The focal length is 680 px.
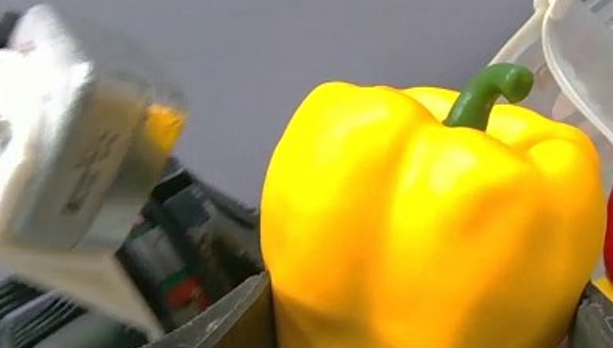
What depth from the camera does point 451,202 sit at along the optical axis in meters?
0.112

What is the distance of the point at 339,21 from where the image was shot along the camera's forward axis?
53.9cm

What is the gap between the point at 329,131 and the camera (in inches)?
4.83

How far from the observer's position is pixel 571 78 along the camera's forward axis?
232 mm

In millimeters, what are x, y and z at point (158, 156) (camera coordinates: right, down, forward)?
(-32, -4, 165)

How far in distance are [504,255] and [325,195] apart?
33mm

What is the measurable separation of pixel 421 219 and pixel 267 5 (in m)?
0.421

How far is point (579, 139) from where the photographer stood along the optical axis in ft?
0.411

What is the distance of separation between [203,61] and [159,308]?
1.198ft

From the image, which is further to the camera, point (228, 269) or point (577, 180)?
point (228, 269)

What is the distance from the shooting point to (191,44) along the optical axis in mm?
517

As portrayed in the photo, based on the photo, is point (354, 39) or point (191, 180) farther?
point (354, 39)

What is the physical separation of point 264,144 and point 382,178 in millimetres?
481

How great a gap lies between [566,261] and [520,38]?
0.519 feet

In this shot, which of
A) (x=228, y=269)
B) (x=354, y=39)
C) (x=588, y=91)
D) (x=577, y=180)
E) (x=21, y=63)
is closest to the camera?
(x=577, y=180)

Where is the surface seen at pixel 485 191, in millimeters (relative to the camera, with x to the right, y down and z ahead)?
(30, 3, 111)

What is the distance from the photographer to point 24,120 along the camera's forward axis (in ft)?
0.480

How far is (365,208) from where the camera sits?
12.0 cm

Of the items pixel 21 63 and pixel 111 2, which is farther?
pixel 111 2

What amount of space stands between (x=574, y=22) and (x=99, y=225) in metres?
0.181

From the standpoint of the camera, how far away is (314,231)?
124mm

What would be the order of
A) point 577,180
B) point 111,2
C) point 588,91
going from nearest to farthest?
point 577,180
point 588,91
point 111,2

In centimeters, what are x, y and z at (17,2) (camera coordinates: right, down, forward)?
(-17.1, -10.3, 46.2)
